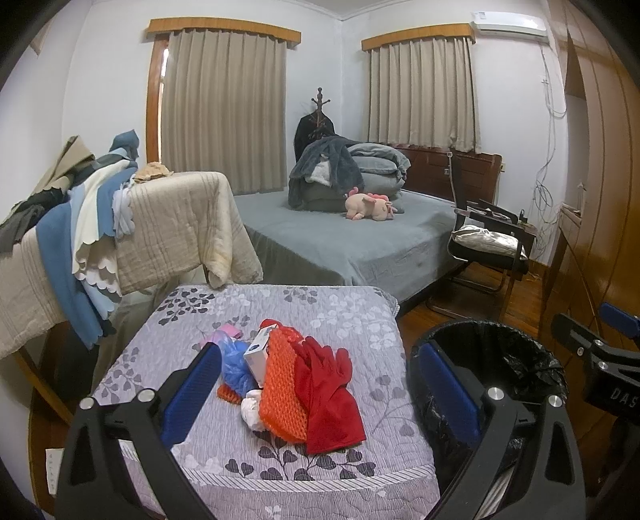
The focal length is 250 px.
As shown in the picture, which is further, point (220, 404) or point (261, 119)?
point (261, 119)

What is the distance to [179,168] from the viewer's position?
6.579 ft

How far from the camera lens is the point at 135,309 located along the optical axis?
4.203ft

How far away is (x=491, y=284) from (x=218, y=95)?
10.202 ft

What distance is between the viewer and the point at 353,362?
0.412m

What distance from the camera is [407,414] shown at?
30.1 cm

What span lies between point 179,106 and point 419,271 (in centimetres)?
255.7

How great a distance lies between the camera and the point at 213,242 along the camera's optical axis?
615 millimetres

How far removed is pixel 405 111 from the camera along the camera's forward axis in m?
2.257

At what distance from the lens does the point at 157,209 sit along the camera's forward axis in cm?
51.6

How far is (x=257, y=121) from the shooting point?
2.324 meters

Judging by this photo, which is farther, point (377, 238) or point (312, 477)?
point (377, 238)

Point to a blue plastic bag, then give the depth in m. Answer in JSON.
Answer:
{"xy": [235, 368], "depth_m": 0.315}

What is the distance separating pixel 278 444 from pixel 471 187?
101.24 inches

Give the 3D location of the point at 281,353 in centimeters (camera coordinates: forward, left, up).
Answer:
(31.8, 5.2, -11.0)

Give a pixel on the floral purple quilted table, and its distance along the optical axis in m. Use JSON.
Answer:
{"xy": [360, 320], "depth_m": 0.514}

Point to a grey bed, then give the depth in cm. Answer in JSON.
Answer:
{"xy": [352, 244], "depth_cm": 101.8}

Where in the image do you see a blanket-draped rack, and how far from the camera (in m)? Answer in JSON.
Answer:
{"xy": [151, 228], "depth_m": 0.525}

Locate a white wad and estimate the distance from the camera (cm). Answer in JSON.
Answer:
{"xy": [251, 410], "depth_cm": 27.8}

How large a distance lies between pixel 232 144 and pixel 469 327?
267.0 cm

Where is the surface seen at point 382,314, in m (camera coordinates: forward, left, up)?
(0.525, -0.139, -0.093)

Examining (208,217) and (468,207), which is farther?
(468,207)

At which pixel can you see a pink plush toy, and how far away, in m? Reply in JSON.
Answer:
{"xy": [370, 206], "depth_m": 1.395}
